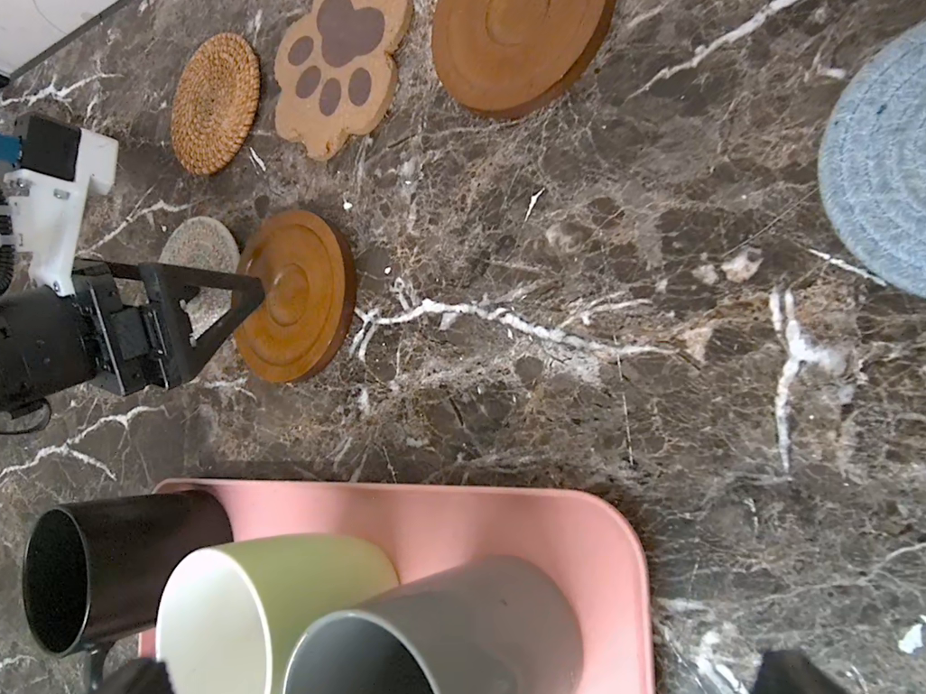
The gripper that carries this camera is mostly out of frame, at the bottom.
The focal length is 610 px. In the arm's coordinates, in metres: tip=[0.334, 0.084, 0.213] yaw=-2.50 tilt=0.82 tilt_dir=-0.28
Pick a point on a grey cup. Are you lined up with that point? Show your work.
Grey cup: at (431, 679)
Going straight down, the gripper lands at: (710, 530)
Error right in the picture: about -0.066 m
Error up in the picture: about -0.035 m
Picture right, in the arm's axes = (cos(yaw), sin(yaw)) = (cos(-2.50), sin(-2.50)) = (-0.801, -0.598)
Picture up, in the arm's axes = (-sin(yaw), cos(yaw)) = (0.598, -0.801)
Move = error right * picture right + error up * picture up = -0.066 * (-0.801, -0.598) + (-0.035) * (0.598, -0.801) = (0.032, 0.068) m
New position = tip + move = (0.334, 0.084) + (0.032, 0.068) = (0.366, 0.152) m
Distance to move = sqrt(0.032^2 + 0.068^2) = 0.075 m
Lined up (within 0.02 m)? 0.075 >= 0.02, so no
